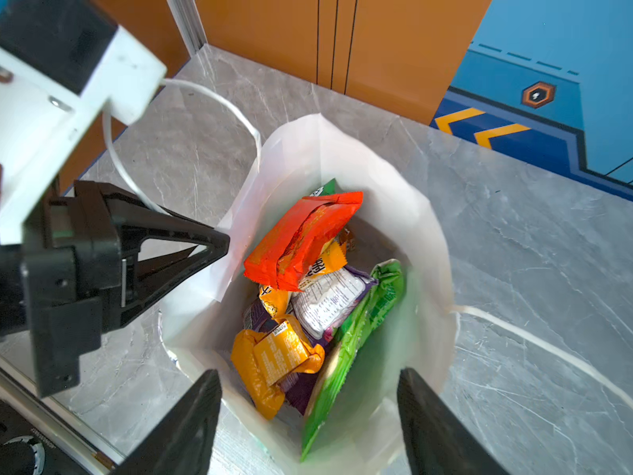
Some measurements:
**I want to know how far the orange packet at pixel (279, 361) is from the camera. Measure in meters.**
0.21 m.

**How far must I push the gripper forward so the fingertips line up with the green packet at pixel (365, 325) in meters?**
0.11 m.

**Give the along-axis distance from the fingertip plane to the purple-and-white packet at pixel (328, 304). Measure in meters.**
0.11 m.

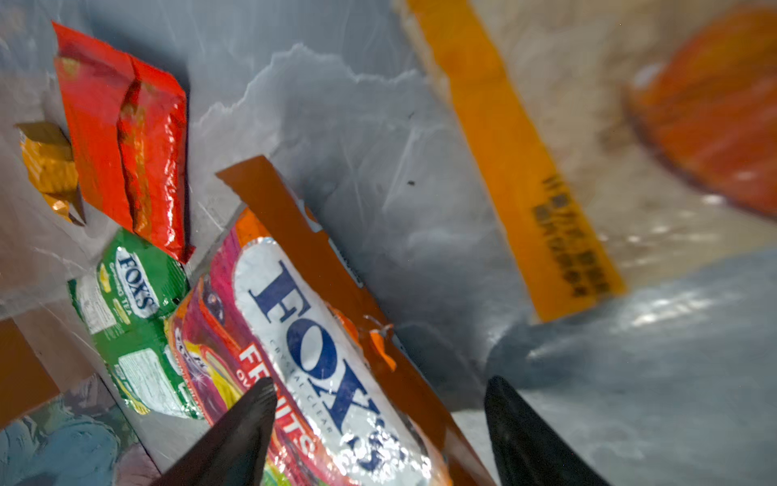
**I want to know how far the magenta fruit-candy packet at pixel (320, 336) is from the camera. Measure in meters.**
0.09 m.

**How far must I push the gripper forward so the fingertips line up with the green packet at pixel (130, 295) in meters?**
0.08 m.

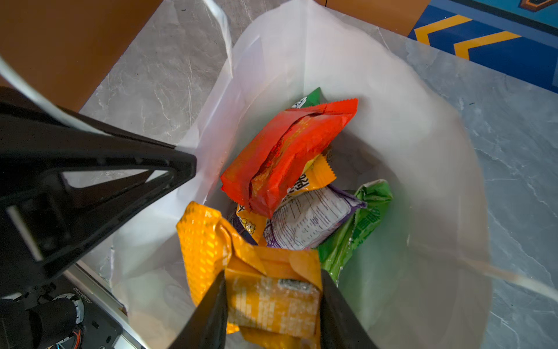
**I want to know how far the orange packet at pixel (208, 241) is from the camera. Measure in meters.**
0.09 m.

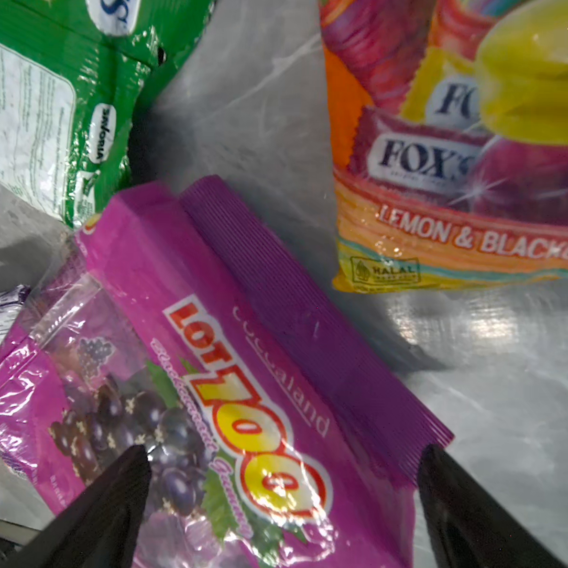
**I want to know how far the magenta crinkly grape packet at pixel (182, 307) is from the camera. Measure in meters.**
0.10 m.

